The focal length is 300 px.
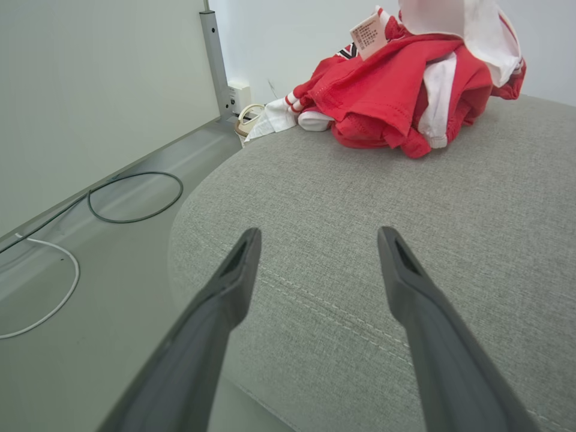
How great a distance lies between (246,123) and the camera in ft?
2.861

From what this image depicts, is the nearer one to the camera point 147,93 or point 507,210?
point 507,210

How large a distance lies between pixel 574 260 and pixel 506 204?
0.056 m

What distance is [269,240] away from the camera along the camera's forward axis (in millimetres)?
228

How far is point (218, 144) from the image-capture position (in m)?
1.003

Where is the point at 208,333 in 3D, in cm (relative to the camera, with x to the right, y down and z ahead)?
(-1.8, 2.7, 6.9)

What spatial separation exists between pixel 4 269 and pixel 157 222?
30.9 cm

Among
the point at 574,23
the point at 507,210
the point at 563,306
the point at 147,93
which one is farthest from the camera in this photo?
the point at 147,93

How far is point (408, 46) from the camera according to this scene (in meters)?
0.226

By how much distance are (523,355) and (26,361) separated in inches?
25.97

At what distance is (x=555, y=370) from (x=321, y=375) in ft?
0.440

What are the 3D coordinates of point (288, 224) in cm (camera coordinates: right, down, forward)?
(0.1, 0.6, 23.2)

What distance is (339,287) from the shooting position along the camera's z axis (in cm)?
19.3

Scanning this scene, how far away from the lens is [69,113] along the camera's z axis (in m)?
0.593

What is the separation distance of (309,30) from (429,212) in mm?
698

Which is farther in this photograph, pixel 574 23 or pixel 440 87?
pixel 574 23

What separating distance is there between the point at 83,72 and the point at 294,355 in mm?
675

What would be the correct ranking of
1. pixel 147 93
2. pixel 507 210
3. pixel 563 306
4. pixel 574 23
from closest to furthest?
pixel 563 306
pixel 507 210
pixel 574 23
pixel 147 93

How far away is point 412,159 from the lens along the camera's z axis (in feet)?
0.828

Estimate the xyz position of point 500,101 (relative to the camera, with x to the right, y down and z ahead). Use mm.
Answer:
(254, -138, 321)

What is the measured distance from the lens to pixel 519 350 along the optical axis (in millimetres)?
151

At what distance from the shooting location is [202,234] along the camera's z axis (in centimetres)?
25.9

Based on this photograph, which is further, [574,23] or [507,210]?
[574,23]
